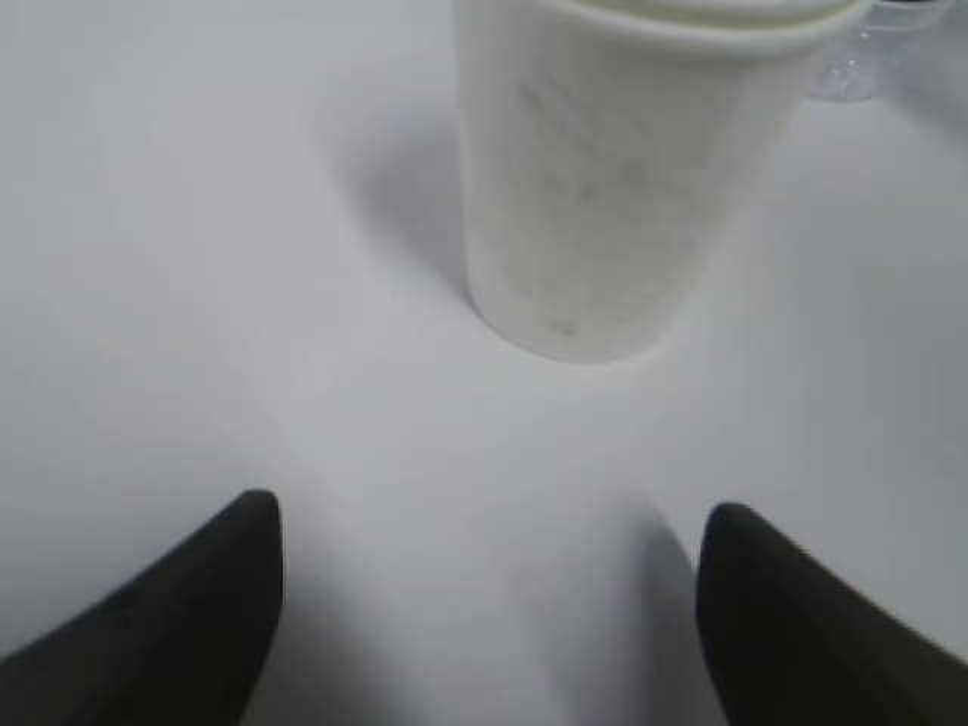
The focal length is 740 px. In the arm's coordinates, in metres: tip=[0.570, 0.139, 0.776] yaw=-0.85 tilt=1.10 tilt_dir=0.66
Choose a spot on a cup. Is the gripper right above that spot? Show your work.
Cup: pixel (622, 183)
Spot straight below the gripper: (493, 551)
Gap right in the image ≈ 0.015 m
Gap up in the image ≈ 0.040 m
Image right, in the arm's axes = (cos(yaw), sin(yaw)) = (cos(-0.85), sin(-0.85)) = (0.660, -0.751)
Image up, in the arm's axes = (-sin(yaw), cos(yaw)) = (0.751, 0.660)
Move = gap right × image right + gap up × image up = 0.015 × (0.660, -0.751) + 0.040 × (0.751, 0.660) = (0.040, 0.015) m
Goal = tip + move = (0.570, 0.139) + (0.040, 0.015) = (0.610, 0.154) m
Length of the move = √(0.040² + 0.015²) = 0.043 m
Lined up (within 0.02 m)? 0.043 ≥ 0.02, so no
